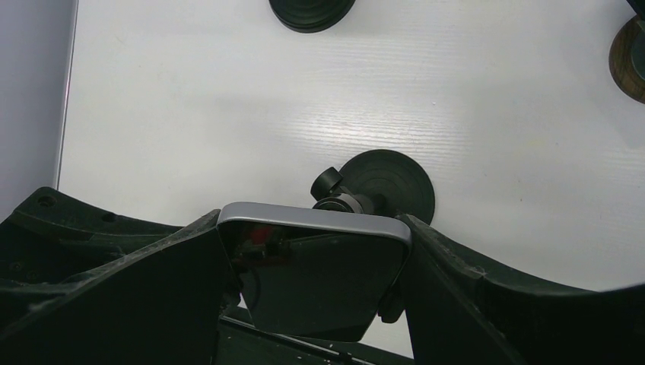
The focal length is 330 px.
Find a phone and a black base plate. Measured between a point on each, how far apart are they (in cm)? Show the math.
Phone: at (316, 260), depth ≈ 11.8 cm
Black base plate: at (382, 172), depth ≈ 35.5 cm
Gap across the image ≈ 7.8 cm
Depth gap = 35.5 - 11.8 = 23.7 cm
Total distance = √(gap across the image² + depth gap²) = √(7.8² + 23.7²) = 25.0 cm
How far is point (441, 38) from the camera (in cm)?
34.4
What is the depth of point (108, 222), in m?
0.182
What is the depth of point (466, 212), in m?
0.339
